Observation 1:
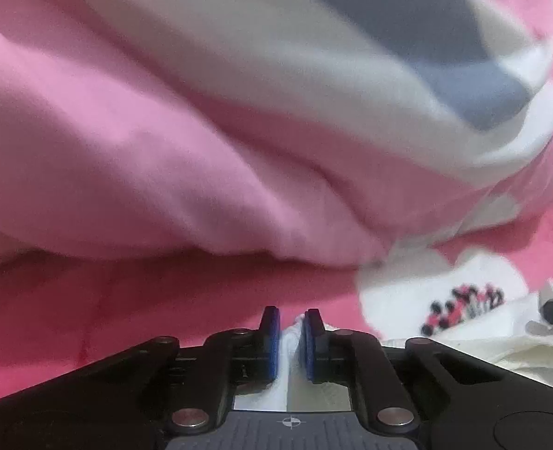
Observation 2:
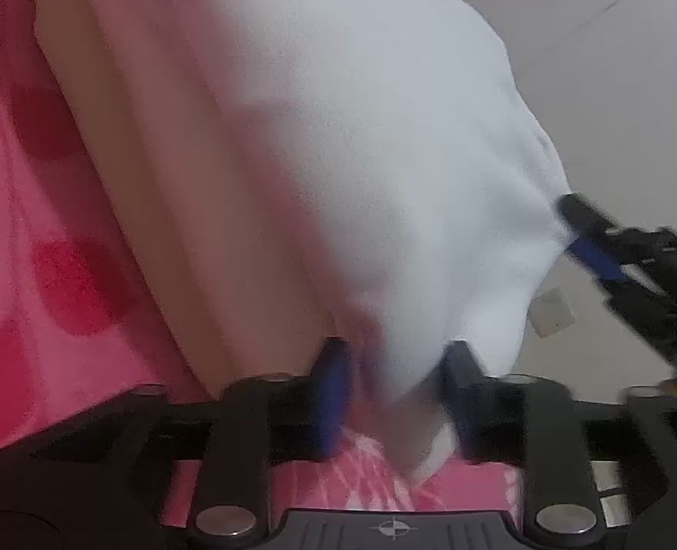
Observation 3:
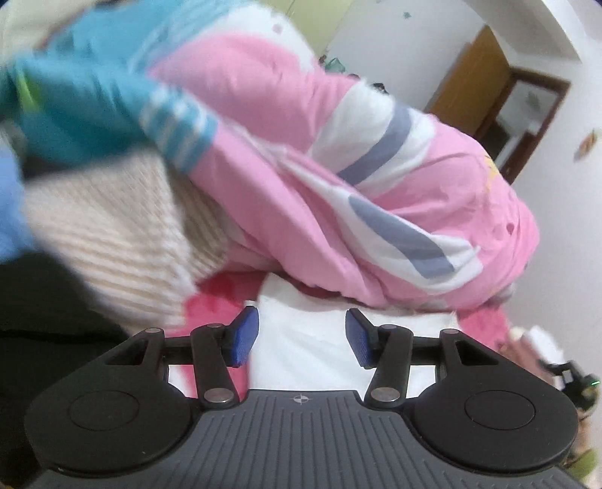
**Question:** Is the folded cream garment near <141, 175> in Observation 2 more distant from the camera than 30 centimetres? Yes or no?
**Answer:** no

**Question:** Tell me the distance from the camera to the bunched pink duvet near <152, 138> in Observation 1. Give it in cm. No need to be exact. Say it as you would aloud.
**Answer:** ten centimetres

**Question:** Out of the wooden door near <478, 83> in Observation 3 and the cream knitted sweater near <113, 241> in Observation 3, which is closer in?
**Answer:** the cream knitted sweater

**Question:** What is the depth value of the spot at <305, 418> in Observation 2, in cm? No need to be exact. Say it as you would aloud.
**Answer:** ten centimetres

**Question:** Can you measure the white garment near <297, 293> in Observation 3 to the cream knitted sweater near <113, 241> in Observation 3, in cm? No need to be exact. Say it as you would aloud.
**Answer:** thirty centimetres

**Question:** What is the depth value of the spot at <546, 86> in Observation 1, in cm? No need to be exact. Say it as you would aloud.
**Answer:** twenty-one centimetres

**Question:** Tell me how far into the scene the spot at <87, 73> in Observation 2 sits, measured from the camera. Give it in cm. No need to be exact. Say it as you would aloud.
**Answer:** twenty-three centimetres

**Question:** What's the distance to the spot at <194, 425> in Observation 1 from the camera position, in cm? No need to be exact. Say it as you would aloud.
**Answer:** six centimetres

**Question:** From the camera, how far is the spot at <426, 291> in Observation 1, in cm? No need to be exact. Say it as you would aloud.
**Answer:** twenty-two centimetres

